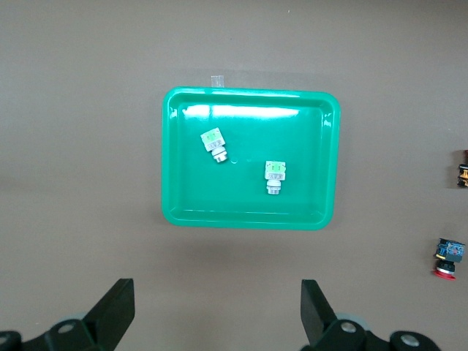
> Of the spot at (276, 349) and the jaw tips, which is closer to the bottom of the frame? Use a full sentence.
The spot at (276, 349) is closer to the bottom edge than the jaw tips.
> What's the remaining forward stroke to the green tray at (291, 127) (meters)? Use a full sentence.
The green tray at (291, 127) lies ahead of the gripper tips, along the gripper axis, by 0.405 metres.
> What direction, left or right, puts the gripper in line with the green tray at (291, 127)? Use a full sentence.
Compared with the jaws, the green tray at (291, 127) is off to the right.
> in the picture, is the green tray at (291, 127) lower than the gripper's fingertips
No.
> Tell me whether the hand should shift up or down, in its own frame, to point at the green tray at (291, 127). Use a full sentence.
In the gripper's own frame, the vertical direction toward the green tray at (291, 127) is up.
